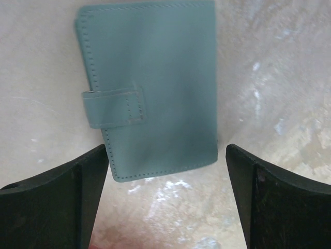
The fingertips would draw even with the holder near [152, 88] after a forward move of 0.5 inches.
Compared with the jaws, the strap near [114, 106] is off to the left.
The lateral offset of the holder near [152, 88] from the gripper fingertips is 0.3 inches to the left.
